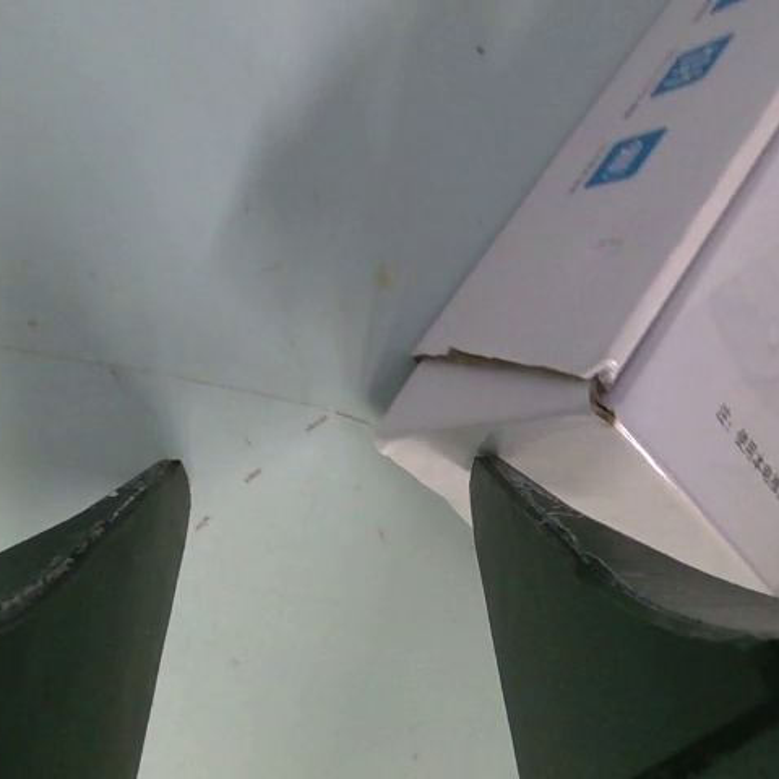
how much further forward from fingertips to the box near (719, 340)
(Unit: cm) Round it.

1cm.

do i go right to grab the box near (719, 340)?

Yes.

